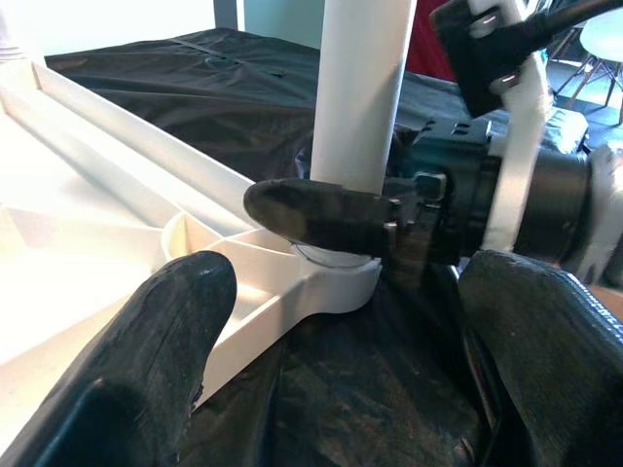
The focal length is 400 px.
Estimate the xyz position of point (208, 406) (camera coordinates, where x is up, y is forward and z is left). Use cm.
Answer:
(-7.7, 17.4, 4.8)

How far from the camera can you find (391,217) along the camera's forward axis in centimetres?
15.5

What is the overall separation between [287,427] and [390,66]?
15.6 cm

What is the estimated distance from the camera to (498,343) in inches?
3.36

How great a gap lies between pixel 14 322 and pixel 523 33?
0.812 ft

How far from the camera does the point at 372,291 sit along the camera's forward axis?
0.739 feet

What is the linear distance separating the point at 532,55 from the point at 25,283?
10.04 inches

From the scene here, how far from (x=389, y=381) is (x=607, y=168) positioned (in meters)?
0.126

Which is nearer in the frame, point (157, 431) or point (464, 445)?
point (157, 431)

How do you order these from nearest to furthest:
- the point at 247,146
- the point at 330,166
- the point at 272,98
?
the point at 330,166, the point at 247,146, the point at 272,98

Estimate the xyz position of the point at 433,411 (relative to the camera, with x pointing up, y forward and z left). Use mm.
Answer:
(-82, 181, -53)

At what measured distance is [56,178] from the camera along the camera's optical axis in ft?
0.934

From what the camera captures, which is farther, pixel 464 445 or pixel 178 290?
pixel 464 445

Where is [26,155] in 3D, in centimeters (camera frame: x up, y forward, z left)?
(5.8, 30.6, 22.5)

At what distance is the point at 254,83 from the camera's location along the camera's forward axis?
0.508 meters

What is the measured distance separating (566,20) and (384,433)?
16.6 centimetres

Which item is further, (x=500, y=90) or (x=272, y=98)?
(x=272, y=98)

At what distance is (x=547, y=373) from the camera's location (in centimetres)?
7.0

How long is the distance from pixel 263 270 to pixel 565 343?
15.5 cm

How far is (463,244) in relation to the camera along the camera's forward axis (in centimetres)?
16.2

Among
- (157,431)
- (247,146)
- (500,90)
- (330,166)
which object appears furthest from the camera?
(247,146)

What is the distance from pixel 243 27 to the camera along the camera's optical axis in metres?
0.829

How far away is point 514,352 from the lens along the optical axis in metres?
0.079
